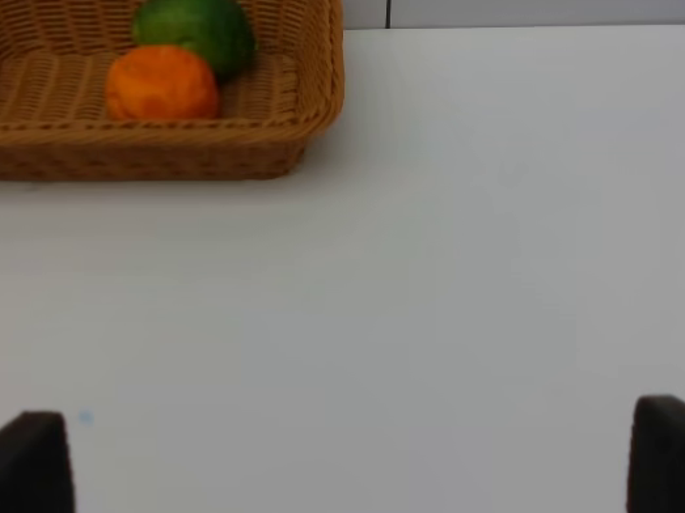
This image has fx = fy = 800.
<question>What is the depth value of the spot at pixel (x=444, y=394) in centimetres? Reply in plain English.</question>
<answer>About 44.6 cm.</answer>
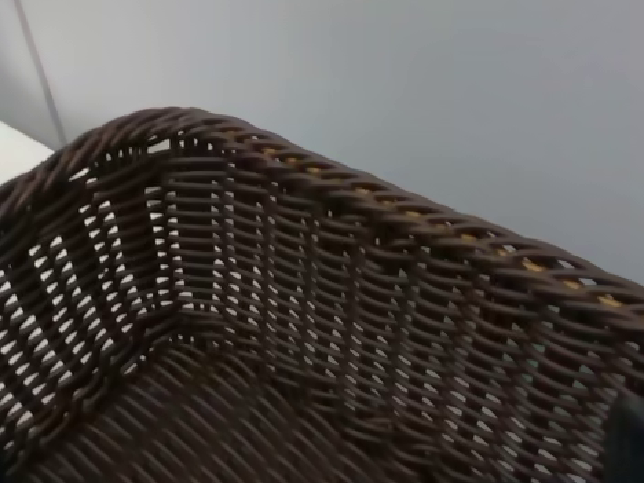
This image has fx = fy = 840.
<question>What is the depth value of the spot at pixel (x=595, y=237) in centimetres? Reply in plain English.</question>
<answer>About 33.9 cm.</answer>
